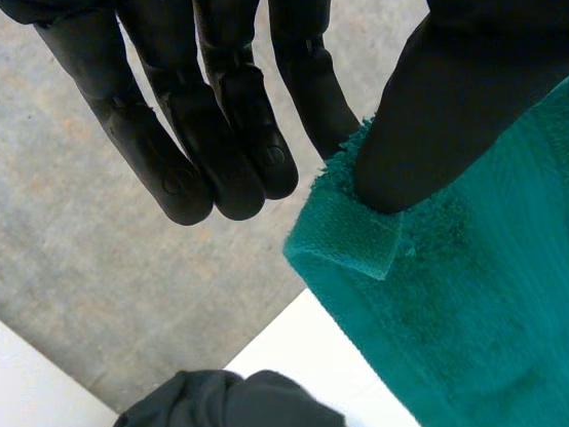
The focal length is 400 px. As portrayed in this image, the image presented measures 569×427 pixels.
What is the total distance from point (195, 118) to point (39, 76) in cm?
54.5

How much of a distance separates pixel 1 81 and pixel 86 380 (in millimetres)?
443

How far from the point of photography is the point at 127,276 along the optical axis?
610mm

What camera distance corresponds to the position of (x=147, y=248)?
2.019 feet

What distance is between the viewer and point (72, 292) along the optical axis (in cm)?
58.8

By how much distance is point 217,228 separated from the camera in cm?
64.6

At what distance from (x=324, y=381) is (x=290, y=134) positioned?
0.398 meters

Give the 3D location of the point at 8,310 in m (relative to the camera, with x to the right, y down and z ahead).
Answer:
(-0.392, 0.138, 0.564)

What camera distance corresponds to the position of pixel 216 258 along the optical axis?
2.135 feet

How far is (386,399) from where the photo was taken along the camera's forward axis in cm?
39.8

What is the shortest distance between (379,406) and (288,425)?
3.72 inches

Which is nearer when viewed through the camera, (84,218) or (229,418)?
(229,418)

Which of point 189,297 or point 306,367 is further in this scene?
point 189,297

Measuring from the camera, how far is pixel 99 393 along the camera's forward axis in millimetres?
613

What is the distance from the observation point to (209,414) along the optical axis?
0.480 meters

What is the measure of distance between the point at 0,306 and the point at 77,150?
24.6 cm

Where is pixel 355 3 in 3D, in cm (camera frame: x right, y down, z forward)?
(11.8, -34.8, 67.2)

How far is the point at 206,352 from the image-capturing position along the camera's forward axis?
0.664 metres

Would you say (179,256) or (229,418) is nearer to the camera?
(229,418)

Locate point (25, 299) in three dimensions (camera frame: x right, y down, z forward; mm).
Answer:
(-371, 123, 569)

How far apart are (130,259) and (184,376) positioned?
195 millimetres
